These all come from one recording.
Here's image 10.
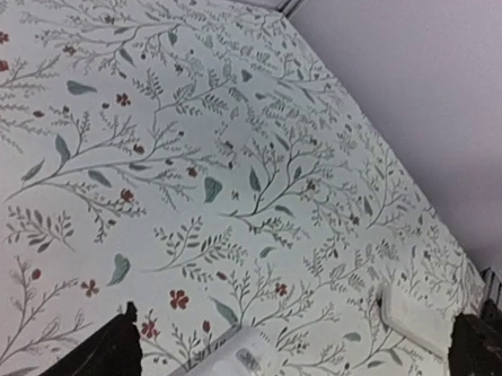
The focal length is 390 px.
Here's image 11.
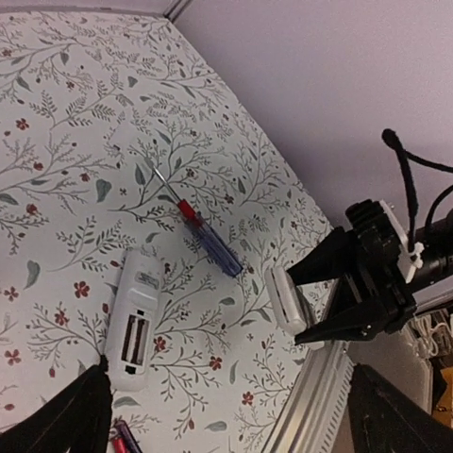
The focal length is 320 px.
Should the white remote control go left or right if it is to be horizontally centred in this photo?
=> Right.
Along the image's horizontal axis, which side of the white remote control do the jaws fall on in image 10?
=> Left.
